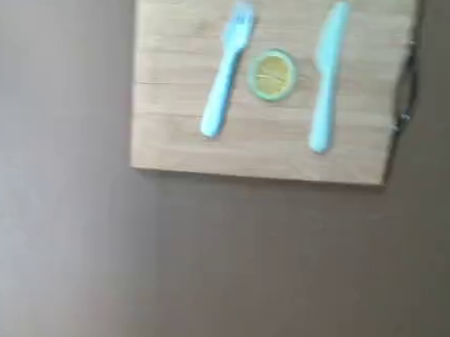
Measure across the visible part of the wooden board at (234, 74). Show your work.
Actual span ≈ 32.7 cm
Edge pixels: (135, 69), (396, 83)
Apparent span = sqrt((396 - 135)^2 + (83 - 69)^2) = 261 px
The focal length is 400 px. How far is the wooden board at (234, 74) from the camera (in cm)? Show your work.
Distance from the camera = focal length * actual span / apparent span = 400 * 32.7 / 261 = 50.1 cm
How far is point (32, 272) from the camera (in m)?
0.607
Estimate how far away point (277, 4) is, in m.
0.482
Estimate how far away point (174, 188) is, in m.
0.558
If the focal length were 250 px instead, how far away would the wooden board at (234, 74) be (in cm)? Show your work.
Distance from the camera = focal length * actual span / apparent span = 250 * 32.7 / 261 = 31.3 cm
